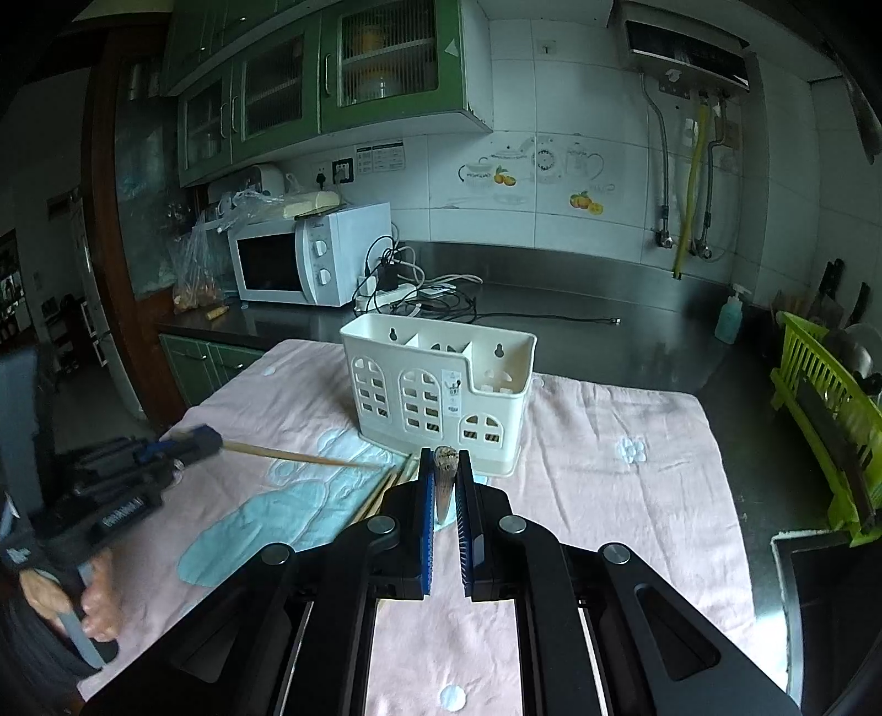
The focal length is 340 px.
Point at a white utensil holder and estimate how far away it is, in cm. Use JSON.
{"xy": [441, 397], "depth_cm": 32.4}
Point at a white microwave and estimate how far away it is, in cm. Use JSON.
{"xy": [309, 259], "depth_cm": 77.6}
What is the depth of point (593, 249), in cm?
88.2
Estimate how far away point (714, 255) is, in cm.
71.7
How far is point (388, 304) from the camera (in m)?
0.859
